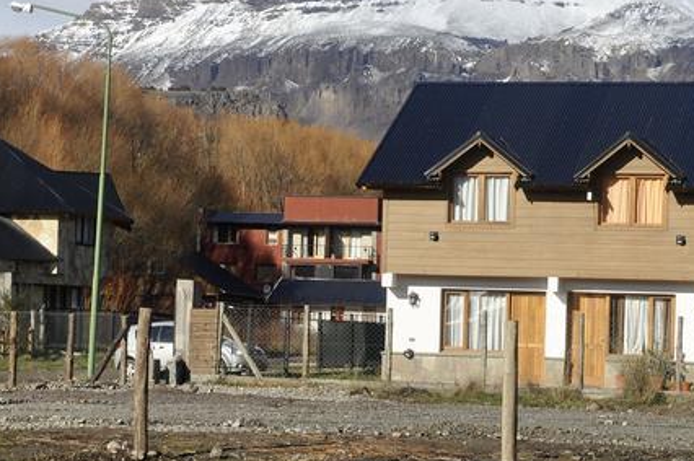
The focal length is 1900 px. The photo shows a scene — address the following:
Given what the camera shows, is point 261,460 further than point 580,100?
No

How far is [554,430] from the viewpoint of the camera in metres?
27.9

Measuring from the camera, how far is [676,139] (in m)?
49.4

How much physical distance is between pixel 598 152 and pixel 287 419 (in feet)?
70.8

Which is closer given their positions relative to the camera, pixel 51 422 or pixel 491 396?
pixel 51 422

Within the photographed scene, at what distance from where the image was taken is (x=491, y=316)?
48.1 metres

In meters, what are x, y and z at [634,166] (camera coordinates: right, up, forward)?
(7.25, 1.61, 48.36)

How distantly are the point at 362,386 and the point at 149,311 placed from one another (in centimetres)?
1899

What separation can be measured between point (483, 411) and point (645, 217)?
15.9 m

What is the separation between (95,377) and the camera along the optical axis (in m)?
40.4

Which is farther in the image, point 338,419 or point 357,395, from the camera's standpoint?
point 357,395

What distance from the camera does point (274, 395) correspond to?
124 ft

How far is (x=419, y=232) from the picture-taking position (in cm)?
4945

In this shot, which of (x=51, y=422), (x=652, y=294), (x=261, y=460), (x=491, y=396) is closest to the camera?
(x=261, y=460)

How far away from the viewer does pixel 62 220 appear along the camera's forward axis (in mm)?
72892

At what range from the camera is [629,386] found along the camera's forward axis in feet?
131

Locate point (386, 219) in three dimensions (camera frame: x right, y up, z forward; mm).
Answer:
(1039, 299, 49813)

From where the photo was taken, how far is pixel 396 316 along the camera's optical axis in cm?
4936

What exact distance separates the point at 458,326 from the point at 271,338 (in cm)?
765

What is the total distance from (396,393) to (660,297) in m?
11.2

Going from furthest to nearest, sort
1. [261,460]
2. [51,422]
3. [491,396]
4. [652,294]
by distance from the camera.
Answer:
[652,294] → [491,396] → [51,422] → [261,460]

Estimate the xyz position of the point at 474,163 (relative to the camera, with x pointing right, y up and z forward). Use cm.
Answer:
(331, 173, 4949)

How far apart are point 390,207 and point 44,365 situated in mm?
10436
